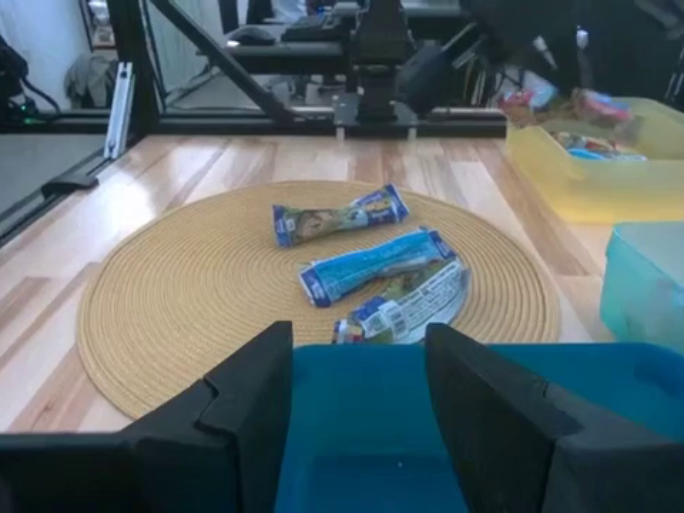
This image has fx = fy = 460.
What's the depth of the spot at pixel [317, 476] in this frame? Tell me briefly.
Looks like 225 millimeters.
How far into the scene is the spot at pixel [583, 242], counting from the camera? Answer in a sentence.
It's about 436 millimeters away.
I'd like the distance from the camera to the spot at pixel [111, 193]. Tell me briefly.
Looks like 524 millimeters.
